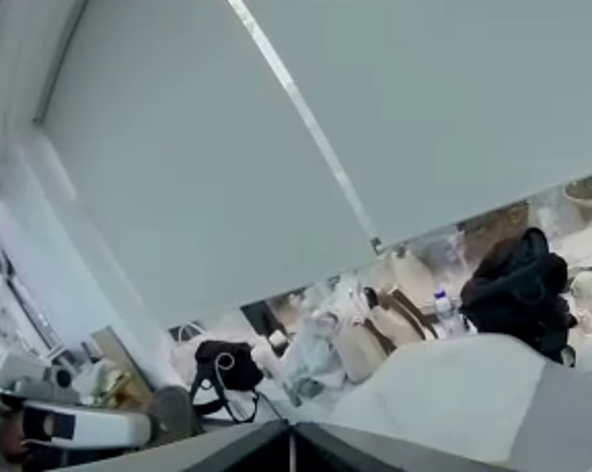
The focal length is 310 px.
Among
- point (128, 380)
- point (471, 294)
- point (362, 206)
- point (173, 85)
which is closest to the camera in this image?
point (471, 294)

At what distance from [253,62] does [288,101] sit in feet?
0.622

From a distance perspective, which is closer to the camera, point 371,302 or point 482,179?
point 482,179

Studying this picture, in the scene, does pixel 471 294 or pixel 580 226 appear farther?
pixel 580 226

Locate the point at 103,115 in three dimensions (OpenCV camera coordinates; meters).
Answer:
(-1.020, -0.667, 1.498)

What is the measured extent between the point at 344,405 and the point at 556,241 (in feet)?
3.604

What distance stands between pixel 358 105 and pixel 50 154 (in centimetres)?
219.0

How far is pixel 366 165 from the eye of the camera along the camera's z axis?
38.41 inches

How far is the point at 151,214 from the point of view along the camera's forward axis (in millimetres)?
1605

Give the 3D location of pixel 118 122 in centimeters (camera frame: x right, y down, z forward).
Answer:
(-90.2, -60.3, 145.7)

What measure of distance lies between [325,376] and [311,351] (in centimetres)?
10.7

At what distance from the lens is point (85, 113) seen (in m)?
1.575

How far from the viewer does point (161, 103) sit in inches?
50.24

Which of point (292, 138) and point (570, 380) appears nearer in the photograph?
point (570, 380)

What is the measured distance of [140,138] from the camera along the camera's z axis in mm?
1423

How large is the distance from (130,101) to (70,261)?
1.298 metres

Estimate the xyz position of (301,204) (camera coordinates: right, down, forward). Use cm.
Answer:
(1.9, -11.7, 114.5)

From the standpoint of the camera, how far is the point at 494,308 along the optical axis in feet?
2.550

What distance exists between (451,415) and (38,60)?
2.614 metres

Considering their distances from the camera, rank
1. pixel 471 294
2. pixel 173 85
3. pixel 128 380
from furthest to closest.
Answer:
pixel 128 380, pixel 173 85, pixel 471 294

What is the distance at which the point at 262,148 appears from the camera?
113.3 centimetres

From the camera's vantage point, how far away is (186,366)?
1.677 metres

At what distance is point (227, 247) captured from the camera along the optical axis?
141.2cm
